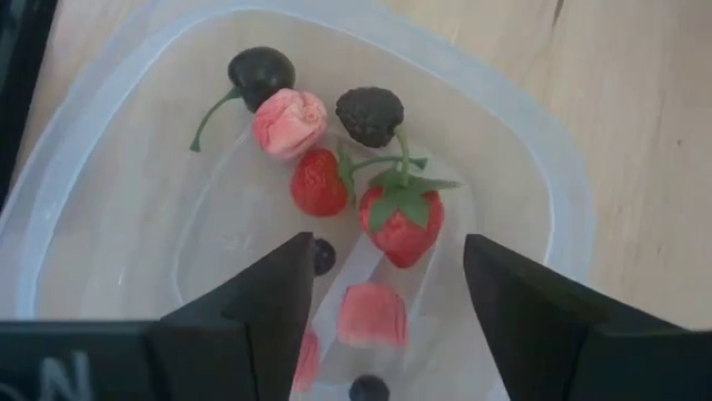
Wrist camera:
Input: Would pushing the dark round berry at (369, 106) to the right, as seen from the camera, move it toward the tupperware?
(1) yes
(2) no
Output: 2
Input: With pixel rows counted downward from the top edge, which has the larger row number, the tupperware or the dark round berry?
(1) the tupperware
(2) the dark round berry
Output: 1
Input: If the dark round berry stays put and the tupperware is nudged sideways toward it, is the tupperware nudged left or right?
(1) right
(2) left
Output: 1
